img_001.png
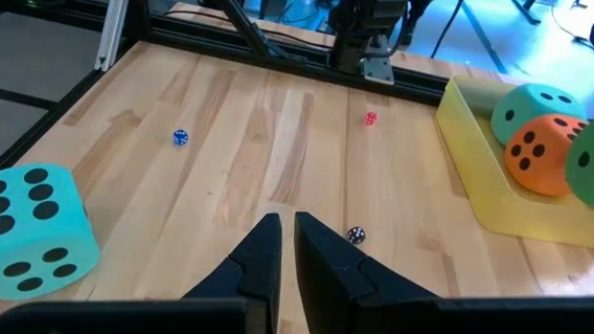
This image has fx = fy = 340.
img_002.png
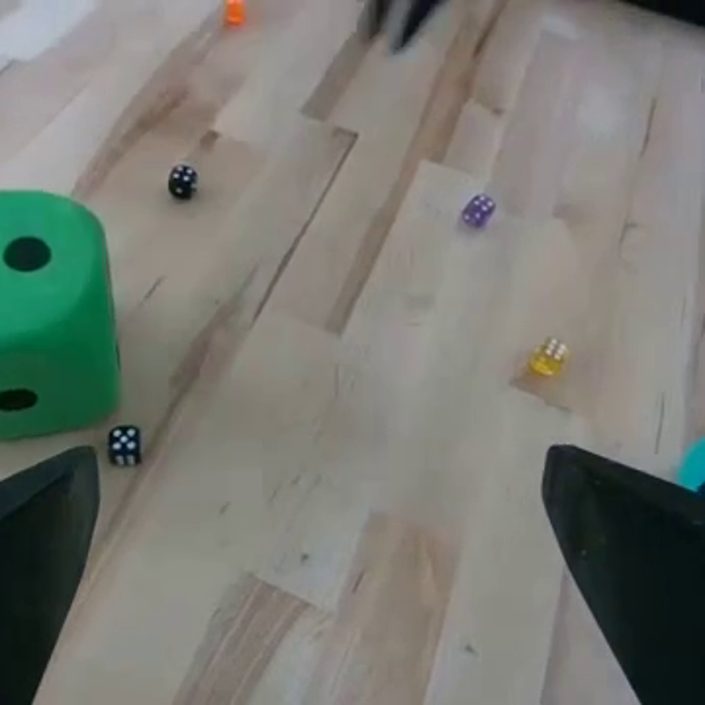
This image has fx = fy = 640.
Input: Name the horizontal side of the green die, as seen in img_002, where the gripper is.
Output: right
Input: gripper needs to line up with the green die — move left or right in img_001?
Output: right
